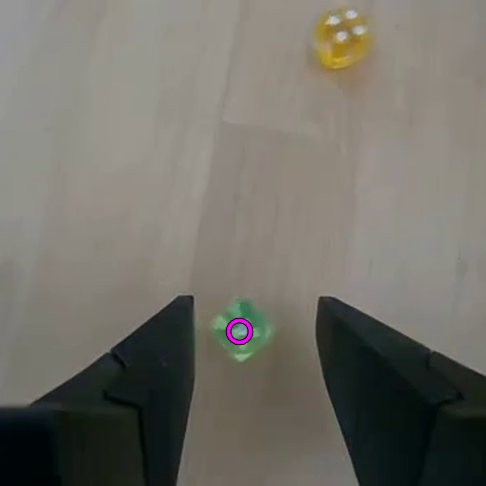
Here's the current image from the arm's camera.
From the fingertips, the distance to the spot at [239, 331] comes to 18 millimeters.
